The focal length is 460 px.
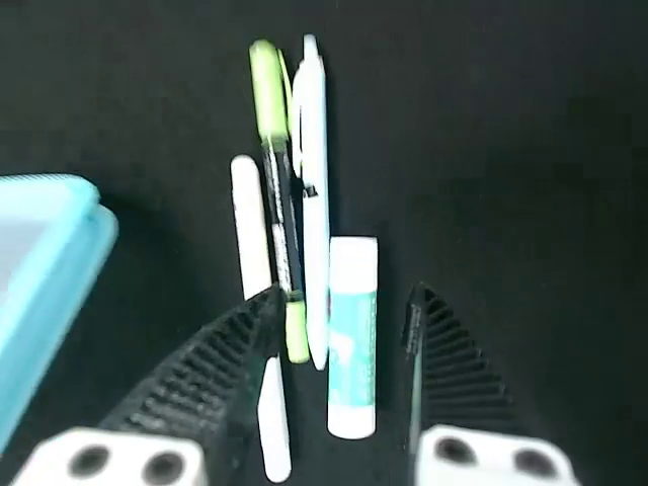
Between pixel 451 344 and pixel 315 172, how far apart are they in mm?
107

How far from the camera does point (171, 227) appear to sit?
21.4 cm

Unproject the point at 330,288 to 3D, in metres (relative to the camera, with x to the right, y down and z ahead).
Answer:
(0.005, 0.021, 0.192)

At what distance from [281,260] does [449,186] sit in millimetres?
79

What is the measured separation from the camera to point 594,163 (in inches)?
7.51

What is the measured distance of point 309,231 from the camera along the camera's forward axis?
0.195 meters

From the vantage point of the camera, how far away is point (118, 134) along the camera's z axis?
21.5cm

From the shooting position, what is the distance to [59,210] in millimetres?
191

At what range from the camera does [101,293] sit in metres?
0.220

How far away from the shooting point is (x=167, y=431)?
0.269 ft

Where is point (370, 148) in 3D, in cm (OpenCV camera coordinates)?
(2.3, -4.0, 20.2)

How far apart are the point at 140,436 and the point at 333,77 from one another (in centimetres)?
16.7

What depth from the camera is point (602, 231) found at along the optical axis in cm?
19.1

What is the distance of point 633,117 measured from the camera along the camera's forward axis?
7.39 inches

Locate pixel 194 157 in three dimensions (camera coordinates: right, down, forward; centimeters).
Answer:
(-5.7, -3.8, 21.2)

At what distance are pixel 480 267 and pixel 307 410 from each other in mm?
100

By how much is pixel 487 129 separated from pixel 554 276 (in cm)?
6.8

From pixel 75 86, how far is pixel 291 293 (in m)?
0.141
